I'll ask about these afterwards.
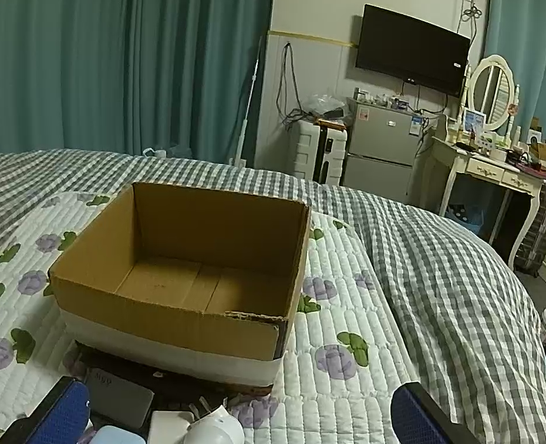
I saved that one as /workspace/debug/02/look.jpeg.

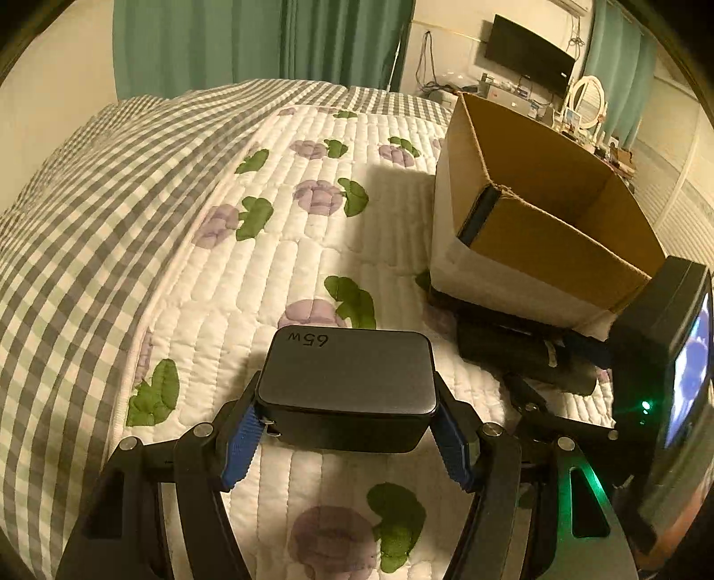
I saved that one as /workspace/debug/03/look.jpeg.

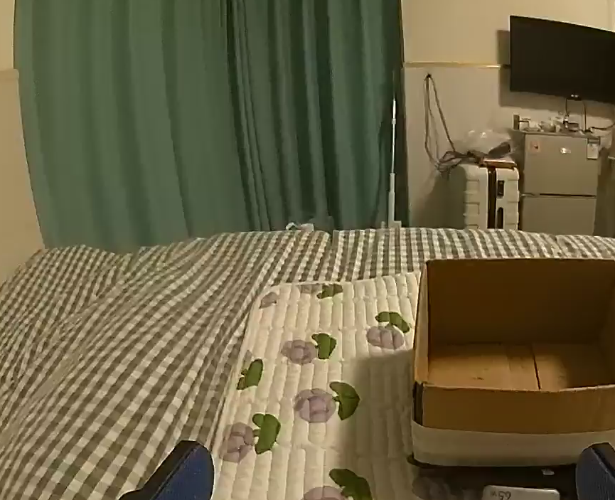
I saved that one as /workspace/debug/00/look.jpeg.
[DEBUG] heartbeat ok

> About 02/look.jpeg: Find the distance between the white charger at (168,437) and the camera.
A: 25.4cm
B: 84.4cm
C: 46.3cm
A
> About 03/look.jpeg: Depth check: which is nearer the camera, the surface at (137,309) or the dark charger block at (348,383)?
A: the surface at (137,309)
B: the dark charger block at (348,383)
B
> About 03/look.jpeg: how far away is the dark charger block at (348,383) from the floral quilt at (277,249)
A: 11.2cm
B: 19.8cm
A
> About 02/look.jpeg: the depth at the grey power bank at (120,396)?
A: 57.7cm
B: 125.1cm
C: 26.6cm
C
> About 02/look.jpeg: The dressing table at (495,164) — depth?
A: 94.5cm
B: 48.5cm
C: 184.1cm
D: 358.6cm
C
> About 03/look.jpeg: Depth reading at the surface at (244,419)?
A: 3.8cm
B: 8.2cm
B
